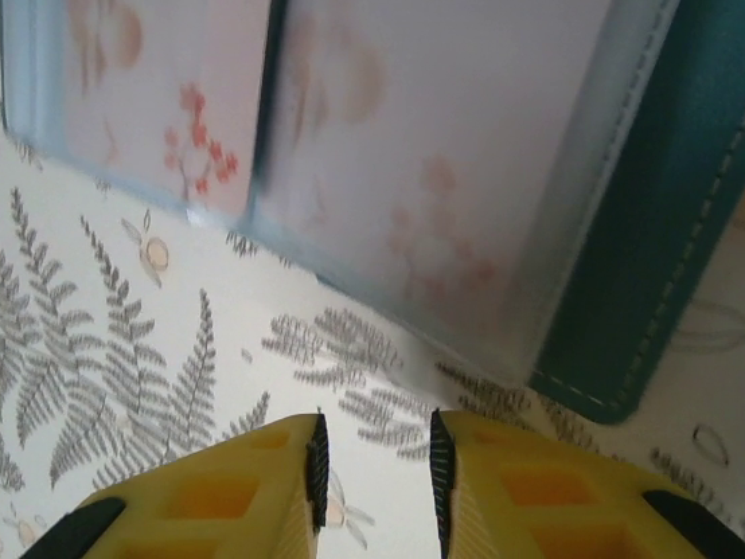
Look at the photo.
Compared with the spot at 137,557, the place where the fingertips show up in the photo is higher.
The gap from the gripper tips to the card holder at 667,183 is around 6.3 cm.
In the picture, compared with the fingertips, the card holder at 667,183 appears higher.
